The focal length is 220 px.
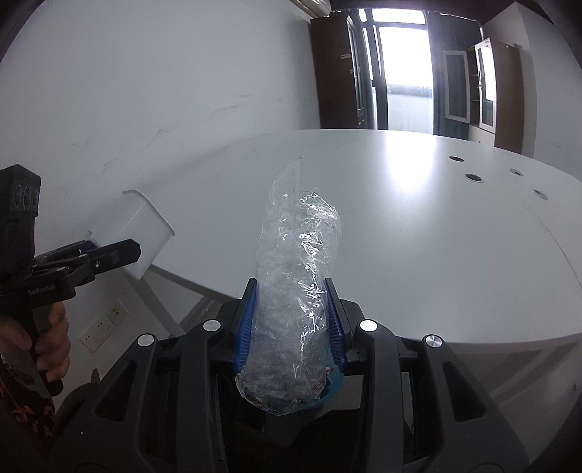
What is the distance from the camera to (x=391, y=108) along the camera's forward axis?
2823mm

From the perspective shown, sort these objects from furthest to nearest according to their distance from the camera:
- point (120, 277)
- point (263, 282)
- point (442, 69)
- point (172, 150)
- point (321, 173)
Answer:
point (442, 69), point (172, 150), point (120, 277), point (321, 173), point (263, 282)

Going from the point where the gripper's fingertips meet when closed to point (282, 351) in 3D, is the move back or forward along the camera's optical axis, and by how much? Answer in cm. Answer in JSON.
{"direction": "back", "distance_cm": 3.6}

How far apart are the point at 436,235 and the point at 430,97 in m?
3.454

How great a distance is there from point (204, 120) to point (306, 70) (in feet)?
4.982

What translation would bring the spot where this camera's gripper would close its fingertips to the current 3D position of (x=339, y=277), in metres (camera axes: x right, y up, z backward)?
(0.061, -0.023, -0.140)

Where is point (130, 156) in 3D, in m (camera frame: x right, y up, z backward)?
(-0.607, 0.277, -0.655)

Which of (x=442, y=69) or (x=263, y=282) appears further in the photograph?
(x=442, y=69)

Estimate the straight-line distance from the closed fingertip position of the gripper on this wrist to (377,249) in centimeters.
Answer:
21.1

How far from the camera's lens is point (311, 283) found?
122 millimetres

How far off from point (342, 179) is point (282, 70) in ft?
4.973

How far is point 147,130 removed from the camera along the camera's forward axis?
2.269 ft

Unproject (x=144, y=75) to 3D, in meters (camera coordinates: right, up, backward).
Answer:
(-0.583, 0.619, -0.591)

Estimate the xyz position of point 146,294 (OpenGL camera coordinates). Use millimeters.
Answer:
(-519, -235, -660)

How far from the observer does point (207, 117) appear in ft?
3.167

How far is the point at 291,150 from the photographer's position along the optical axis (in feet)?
2.784

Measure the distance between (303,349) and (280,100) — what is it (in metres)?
1.794

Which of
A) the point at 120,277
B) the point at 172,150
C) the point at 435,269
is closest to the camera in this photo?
the point at 435,269

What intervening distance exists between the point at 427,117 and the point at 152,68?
351.0cm

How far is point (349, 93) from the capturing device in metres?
2.031

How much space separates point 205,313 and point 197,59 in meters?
1.343

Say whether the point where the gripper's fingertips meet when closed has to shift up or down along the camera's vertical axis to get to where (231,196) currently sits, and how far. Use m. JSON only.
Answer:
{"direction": "up", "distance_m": 0.117}

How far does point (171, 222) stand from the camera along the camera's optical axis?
0.468m

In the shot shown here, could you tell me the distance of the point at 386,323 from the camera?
0.202m

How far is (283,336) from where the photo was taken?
9.7 centimetres

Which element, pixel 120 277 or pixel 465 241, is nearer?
pixel 465 241

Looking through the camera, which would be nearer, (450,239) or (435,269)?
(435,269)
